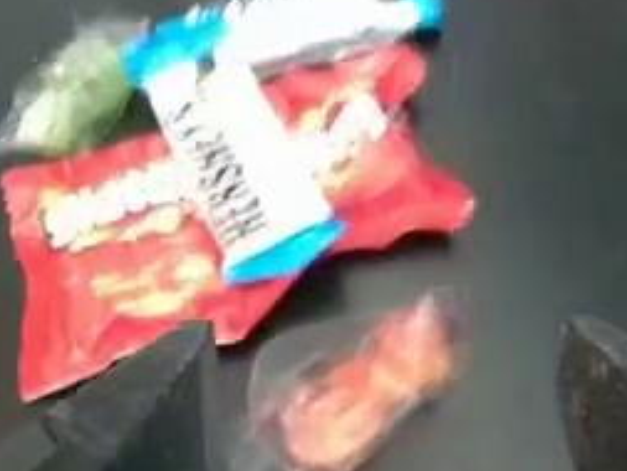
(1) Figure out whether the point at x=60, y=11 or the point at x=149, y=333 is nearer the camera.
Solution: The point at x=149, y=333.
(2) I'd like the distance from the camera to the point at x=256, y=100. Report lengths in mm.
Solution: About 234mm.
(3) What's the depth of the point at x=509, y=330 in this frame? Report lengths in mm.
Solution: About 211mm.
